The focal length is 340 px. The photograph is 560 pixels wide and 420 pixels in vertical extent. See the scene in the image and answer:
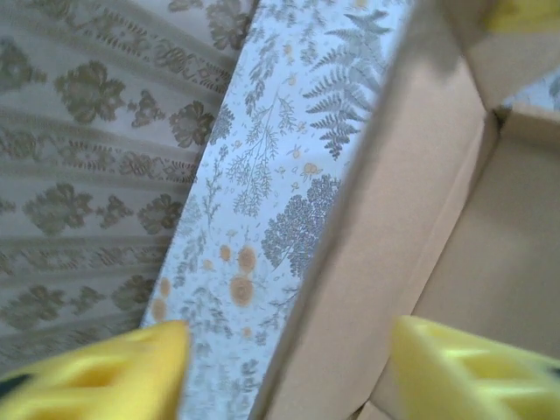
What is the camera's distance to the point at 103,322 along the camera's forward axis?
52.6 cm

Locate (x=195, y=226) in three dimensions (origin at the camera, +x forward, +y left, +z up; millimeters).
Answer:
(496, 127, -23)

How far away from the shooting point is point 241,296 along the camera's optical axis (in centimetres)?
44.0

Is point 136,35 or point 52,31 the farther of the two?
point 136,35

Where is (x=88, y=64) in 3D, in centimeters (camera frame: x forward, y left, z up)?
(35.2, 20.3, 15.3)

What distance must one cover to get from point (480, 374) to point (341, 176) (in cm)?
30.2

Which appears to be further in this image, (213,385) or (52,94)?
(213,385)

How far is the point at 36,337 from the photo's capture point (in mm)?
453

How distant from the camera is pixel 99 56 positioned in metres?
0.356

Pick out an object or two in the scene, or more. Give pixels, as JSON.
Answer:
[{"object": "box", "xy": [411, 219]}]

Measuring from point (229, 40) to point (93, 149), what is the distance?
0.742ft

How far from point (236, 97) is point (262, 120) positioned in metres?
0.061

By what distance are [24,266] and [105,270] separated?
0.102 m

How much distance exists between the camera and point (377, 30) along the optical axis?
34.9cm

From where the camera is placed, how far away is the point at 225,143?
1.537 ft

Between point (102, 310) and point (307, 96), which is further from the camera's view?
point (102, 310)

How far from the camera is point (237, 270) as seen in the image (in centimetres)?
44.5

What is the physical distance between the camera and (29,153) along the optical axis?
1.150ft
